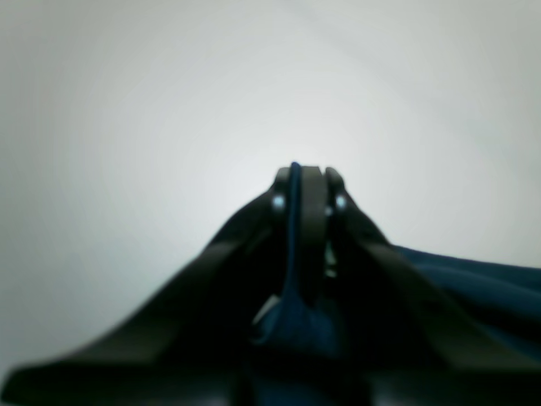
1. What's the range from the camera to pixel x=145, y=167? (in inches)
roughly 6.7in
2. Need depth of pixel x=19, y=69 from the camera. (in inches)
roughly 7.7in
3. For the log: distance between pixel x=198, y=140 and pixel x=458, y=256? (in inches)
roughly 6.1in
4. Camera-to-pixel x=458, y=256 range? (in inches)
roughly 6.0in
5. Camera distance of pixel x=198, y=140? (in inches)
roughly 7.0in
